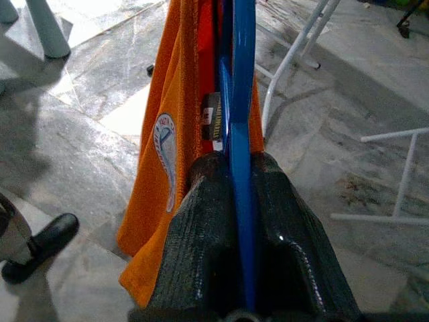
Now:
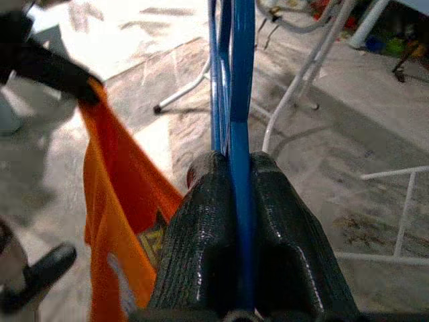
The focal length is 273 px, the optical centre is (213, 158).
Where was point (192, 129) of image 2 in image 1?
hidden
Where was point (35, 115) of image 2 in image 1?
[19, 78]
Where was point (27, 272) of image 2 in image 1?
[31, 243]
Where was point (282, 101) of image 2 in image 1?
[284, 61]
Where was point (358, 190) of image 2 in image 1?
[357, 153]
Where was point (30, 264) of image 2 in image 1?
[33, 235]
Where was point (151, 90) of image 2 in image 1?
[143, 49]
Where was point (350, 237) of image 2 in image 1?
[349, 199]
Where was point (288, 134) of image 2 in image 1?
[289, 95]
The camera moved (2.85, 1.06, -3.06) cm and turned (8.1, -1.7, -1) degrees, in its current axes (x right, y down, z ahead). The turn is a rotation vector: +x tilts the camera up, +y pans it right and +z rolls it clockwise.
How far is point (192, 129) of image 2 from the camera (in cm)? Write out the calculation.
In image 1: hidden, so can't triangulate
Estimated depth ≈ 109.2 cm
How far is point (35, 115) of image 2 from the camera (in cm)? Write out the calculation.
In image 1: (19, 78)
Lens distortion: small
Without the rotation = (19, 78) rotated by (-8.1, 1.7, 1) degrees = (38, 117)
Parallax in x = 38 - 35 = 3 px, too small to triangulate
Estimated depth ≈ 97.9 cm
